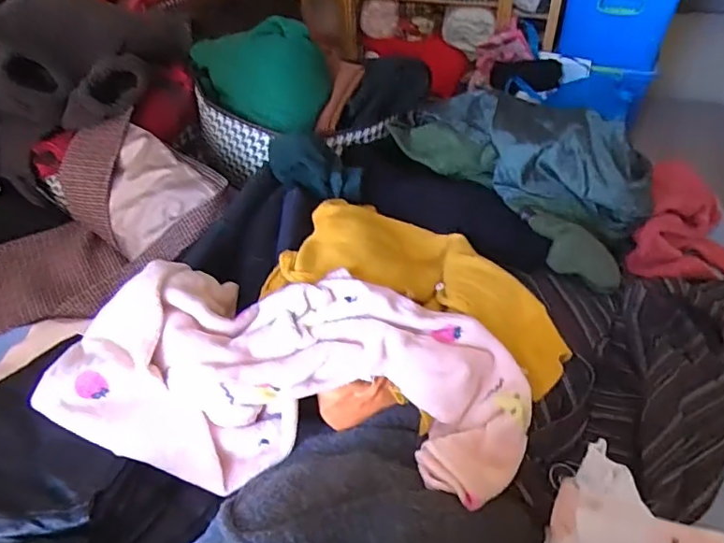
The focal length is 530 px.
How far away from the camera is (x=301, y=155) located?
782mm

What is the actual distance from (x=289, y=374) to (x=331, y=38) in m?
1.883

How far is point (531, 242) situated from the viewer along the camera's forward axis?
0.772m

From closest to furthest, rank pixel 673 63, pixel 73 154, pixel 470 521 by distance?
1. pixel 470 521
2. pixel 73 154
3. pixel 673 63

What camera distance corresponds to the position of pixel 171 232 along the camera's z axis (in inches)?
31.93

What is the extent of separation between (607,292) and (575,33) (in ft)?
4.996

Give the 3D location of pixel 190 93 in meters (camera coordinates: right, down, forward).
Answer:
(-0.305, -0.316, 0.935)

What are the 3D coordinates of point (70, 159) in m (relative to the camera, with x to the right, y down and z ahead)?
(-0.480, -0.185, 0.867)

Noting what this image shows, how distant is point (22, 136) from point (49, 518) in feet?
2.092

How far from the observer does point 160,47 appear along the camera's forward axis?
3.213 feet

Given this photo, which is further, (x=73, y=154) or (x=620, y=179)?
(x=73, y=154)

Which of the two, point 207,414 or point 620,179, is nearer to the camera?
point 207,414

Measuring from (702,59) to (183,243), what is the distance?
8.261 feet

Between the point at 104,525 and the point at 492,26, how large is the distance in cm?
199.5

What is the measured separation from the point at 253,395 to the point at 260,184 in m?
0.369

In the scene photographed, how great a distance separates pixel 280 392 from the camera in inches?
22.14

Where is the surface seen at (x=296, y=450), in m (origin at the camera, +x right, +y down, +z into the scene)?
(-0.075, 0.204, 0.600)

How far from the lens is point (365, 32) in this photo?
224.8 centimetres

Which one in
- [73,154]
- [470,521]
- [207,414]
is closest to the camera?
[470,521]

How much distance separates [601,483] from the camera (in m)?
0.495

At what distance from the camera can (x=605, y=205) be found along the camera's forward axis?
2.437 feet

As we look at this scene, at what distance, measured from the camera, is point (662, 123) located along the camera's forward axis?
2161mm

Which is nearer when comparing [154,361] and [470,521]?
[470,521]
